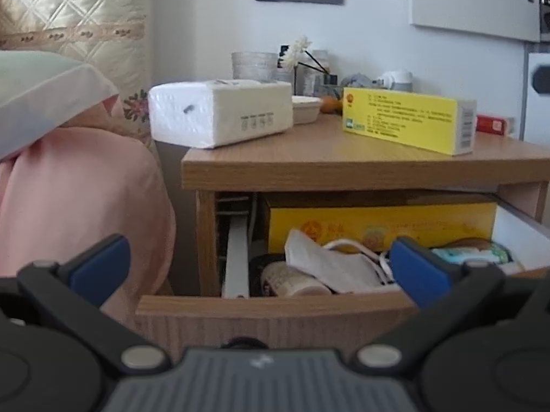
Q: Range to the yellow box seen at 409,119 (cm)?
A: 39.3
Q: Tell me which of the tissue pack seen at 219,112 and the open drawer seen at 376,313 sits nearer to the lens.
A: open drawer
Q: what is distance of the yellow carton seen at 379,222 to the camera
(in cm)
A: 39.5
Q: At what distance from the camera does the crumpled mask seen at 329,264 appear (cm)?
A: 35.3
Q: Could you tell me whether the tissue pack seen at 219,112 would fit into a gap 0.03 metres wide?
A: no
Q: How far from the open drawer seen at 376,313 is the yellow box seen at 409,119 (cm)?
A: 26.5
